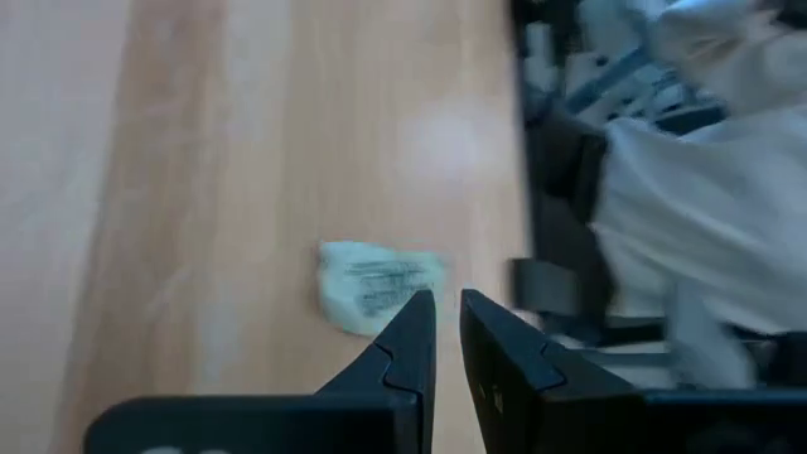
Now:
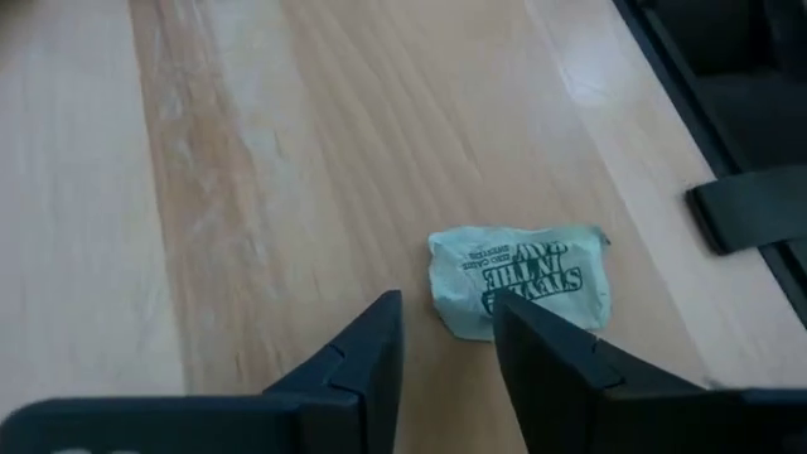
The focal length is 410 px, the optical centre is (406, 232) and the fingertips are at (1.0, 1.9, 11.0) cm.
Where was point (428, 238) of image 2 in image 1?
[320, 245]
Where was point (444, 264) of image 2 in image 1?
[334, 269]
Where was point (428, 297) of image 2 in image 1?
[314, 294]
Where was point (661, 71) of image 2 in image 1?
[523, 176]
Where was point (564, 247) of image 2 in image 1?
[422, 268]
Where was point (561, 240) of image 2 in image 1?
[421, 263]
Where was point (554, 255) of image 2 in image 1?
[415, 273]
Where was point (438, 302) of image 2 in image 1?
[325, 299]
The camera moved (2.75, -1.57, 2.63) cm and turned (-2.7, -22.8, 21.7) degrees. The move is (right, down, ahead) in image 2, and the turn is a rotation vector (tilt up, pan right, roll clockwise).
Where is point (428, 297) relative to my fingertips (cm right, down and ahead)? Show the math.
In image 1: (314, 294)
Lens distortion: small
Without the rotation = (314, 294) rotated by (2.7, 22.8, -21.7) degrees = (501, 273)
Shift in x = 501 - 428 = 73 px
Pixels from centre = 501 - 406 = 95 px
Depth = (focal length × move right - pixels from centre × move ahead) / shift = (410 × 2.75 - 95 × 2.63) / 73 = (1127.5 - 249.85) / 73 = 877.65 / 73 = 12.0 cm
Right of the camera = (x - centre x) × depth / focal length = (428 - 406) × 12.0 / 410 = 0.6 cm
Down from the camera = (y - centre y) × depth / focal length = (297 - 232) × 12.0 / 410 = 1.9 cm
Offset = (right, down, depth) - fingertips = (0.6, 1.9, 12.0) - (1.0, 1.9, 11.0) = (-0.4, 0.0, 1.0) cm
Between the fingers? maybe
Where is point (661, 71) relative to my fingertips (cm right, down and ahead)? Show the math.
In image 1: (523, 176)
Lens distortion: small, but there's too little parallax to triangulate reliably
Estimated depth ≈ 16.3 cm
Right of the camera ≈ 10.3 cm
Down from the camera ≈ -6.5 cm
Offset = (right, down, depth) - fingertips = (10.3, -6.5, 16.3) - (1.0, 1.9, 11.0) = (9.3, -8.4, 5.3) cm
Between the fingers? no
